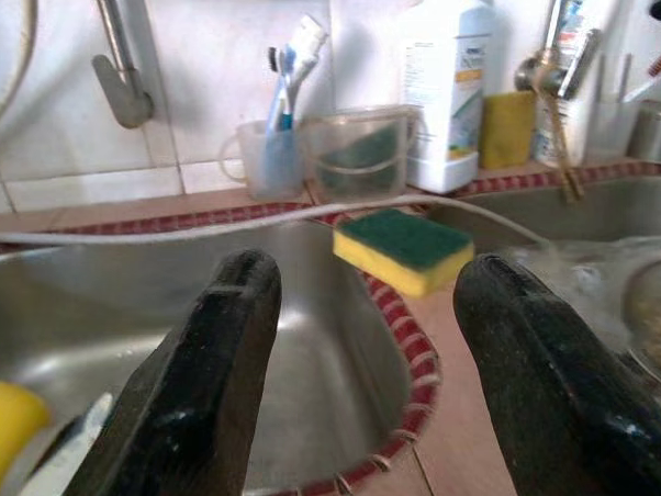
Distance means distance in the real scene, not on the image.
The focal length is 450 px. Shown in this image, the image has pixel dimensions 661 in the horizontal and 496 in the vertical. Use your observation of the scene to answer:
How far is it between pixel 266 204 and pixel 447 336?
27.7 centimetres

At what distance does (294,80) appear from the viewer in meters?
0.43

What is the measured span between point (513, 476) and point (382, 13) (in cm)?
51.4

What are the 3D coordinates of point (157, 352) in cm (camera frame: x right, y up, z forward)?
(-2.6, -1.6, 6.8)

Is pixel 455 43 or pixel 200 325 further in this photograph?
pixel 455 43

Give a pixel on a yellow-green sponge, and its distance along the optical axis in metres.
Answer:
(401, 249), 0.340 metres

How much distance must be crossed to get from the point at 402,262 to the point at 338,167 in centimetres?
15.1

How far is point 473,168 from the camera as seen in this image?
1.675ft

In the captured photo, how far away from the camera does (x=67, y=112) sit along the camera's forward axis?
18.52 inches

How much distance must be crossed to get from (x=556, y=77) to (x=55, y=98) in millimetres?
552

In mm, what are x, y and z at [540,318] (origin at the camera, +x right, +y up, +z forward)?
(35, -12, 73)

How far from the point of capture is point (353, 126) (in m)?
0.42

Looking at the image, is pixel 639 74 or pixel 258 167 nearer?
pixel 258 167

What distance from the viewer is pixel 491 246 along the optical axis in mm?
524

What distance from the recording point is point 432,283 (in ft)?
1.07

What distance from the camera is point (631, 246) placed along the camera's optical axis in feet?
1.71

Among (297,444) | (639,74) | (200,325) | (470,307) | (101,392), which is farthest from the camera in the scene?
(639,74)

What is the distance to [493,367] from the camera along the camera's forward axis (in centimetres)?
8.4
